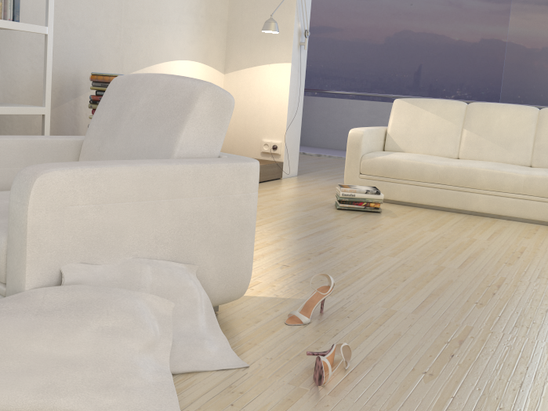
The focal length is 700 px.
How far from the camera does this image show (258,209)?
4.86 m

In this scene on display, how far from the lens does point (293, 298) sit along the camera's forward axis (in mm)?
2837

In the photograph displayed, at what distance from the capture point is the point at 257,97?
6.61m

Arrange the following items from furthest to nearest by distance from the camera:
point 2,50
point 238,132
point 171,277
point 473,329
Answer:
point 238,132 → point 2,50 → point 473,329 → point 171,277

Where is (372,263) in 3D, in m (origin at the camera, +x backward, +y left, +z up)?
(-3.53, -0.50, -0.29)

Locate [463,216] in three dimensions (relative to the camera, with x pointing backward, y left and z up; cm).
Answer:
(-521, -141, -8)

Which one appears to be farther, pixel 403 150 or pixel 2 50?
pixel 403 150

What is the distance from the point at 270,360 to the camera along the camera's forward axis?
7.14ft

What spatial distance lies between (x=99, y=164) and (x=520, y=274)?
7.81 ft

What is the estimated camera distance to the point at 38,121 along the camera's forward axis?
15.2 ft

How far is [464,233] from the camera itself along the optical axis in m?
4.55

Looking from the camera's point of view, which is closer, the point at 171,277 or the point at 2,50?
the point at 171,277

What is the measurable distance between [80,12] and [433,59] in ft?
32.6

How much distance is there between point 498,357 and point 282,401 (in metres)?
0.86

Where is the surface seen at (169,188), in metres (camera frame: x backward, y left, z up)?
(-2.18, 0.33, 0.05)

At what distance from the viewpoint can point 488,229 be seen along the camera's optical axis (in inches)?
188

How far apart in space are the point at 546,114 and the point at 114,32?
11.4 ft

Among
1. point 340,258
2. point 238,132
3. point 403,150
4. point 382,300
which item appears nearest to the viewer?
point 382,300

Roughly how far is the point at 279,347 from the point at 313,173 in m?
5.01

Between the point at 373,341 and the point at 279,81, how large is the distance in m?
4.40

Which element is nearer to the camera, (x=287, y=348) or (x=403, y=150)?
(x=287, y=348)

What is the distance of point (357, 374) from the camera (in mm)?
2122

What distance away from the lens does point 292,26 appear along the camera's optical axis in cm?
637
